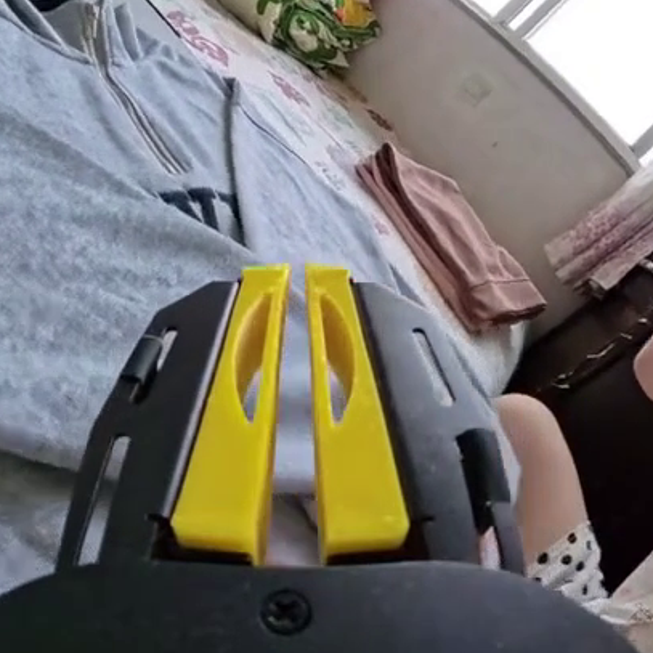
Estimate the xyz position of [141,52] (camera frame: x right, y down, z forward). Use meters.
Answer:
(-0.346, -0.508, 0.697)

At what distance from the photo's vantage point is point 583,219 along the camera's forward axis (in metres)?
2.05

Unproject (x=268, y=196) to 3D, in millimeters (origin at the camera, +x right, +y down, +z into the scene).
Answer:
(-94, -212, 715)

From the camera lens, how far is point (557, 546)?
783 mm

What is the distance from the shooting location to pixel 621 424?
1.17m

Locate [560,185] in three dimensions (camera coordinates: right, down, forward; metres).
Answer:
(1.220, -0.687, 2.077)

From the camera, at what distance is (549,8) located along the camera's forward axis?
6.776ft

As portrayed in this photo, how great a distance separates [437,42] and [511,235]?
115.1 cm

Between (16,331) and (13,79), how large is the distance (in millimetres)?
384

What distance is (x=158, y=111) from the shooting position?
64.3 centimetres

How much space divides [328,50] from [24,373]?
2374 millimetres

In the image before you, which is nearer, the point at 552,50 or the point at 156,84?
the point at 156,84

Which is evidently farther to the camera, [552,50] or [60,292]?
[552,50]

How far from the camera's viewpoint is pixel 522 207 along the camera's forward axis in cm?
220.4

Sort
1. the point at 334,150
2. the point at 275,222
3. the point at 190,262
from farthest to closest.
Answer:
the point at 334,150 → the point at 275,222 → the point at 190,262

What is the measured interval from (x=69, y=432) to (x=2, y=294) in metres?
0.13

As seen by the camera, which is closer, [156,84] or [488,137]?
[156,84]

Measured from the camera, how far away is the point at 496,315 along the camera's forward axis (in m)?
1.16

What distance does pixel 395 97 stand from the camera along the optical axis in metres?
2.37

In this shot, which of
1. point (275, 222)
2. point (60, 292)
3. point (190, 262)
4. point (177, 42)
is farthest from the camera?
point (177, 42)

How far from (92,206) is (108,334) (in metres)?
0.16

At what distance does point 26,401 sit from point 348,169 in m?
1.19

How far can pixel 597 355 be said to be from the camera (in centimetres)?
136.5
